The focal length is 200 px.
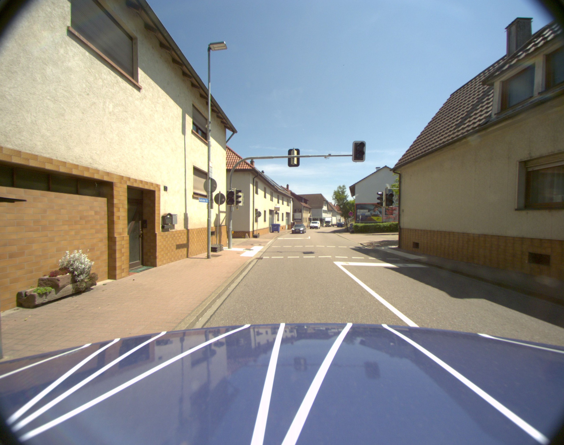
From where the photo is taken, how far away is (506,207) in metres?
5.97

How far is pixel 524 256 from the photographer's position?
5.53 m

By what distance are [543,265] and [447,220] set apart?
9.87 feet

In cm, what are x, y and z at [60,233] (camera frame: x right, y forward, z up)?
(-428, 382, -17)

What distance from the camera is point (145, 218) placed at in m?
5.99

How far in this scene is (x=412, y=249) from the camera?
10323 millimetres

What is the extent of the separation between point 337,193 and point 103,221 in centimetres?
2862

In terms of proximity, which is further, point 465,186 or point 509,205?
point 465,186

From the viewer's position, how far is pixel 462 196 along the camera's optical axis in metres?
7.42

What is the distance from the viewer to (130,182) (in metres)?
5.20

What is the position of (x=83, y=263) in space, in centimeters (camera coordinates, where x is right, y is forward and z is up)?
(-423, 420, -82)

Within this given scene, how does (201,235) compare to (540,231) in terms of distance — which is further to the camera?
(201,235)

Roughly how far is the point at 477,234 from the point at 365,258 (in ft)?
12.6

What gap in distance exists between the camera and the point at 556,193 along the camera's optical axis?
5206 mm

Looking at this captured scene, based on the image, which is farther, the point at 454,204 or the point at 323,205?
the point at 323,205

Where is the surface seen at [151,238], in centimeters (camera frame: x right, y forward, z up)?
(-397, 598, -41)

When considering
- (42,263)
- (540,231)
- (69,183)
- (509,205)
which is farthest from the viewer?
(509,205)

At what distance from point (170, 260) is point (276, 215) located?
23639mm

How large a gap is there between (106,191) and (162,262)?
8.75 ft

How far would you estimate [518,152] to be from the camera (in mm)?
5623

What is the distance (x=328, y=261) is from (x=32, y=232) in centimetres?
780

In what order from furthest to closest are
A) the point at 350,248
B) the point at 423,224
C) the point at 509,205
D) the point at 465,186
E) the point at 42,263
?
the point at 350,248 > the point at 423,224 > the point at 465,186 > the point at 509,205 > the point at 42,263

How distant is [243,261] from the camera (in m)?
8.33
